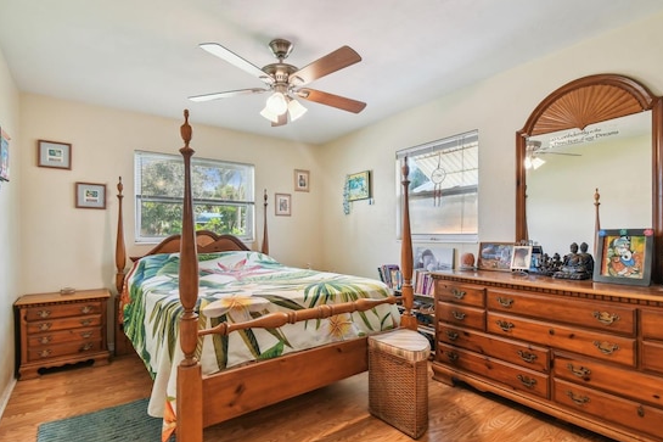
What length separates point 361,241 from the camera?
4.33 m

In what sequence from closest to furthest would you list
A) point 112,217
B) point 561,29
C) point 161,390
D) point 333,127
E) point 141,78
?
point 161,390, point 561,29, point 141,78, point 112,217, point 333,127

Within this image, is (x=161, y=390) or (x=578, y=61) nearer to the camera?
(x=161, y=390)

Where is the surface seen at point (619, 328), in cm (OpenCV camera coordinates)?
(150, 56, 188)

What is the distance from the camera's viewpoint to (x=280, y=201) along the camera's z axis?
464 cm

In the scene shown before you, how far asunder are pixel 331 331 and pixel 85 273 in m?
2.68

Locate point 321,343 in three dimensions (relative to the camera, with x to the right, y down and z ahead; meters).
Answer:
(-0.06, 0.75, 2.12)

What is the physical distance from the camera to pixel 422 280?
340cm

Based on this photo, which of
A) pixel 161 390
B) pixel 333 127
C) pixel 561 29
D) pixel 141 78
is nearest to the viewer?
pixel 161 390

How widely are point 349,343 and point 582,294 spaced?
135 centimetres

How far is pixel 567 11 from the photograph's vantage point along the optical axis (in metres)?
2.16

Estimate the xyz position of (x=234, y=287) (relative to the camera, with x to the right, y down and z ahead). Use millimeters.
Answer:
(-692, 476, 2456)

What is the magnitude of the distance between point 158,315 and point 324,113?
8.61 ft

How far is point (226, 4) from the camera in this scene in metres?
1.98

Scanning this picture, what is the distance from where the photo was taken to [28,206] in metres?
3.09

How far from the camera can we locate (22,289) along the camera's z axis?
303cm

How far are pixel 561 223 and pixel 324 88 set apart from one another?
7.11 feet

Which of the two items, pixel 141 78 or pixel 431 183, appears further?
pixel 431 183

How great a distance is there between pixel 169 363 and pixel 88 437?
2.68 feet

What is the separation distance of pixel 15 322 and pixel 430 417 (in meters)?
3.29

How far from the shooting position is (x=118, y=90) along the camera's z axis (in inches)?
123

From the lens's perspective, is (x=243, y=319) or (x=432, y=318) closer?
(x=243, y=319)

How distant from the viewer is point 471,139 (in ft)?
10.6
